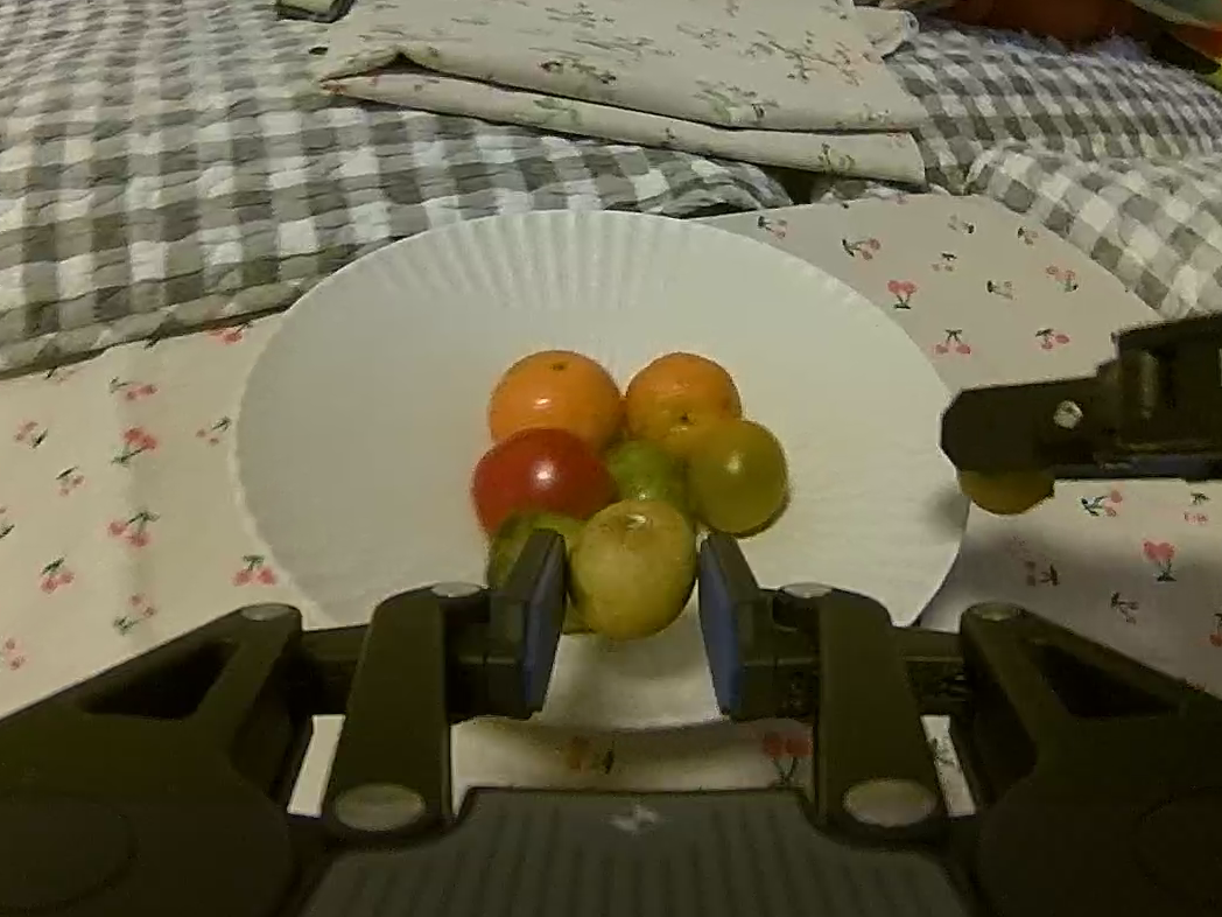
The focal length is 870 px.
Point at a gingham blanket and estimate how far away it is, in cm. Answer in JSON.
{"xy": [46, 175], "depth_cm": 30.4}
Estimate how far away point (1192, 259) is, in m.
0.34
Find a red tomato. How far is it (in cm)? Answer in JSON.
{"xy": [531, 470], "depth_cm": 22.3}
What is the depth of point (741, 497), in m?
0.24
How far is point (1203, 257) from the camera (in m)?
0.34
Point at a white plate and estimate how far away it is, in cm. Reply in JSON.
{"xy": [363, 434], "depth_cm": 25.4}
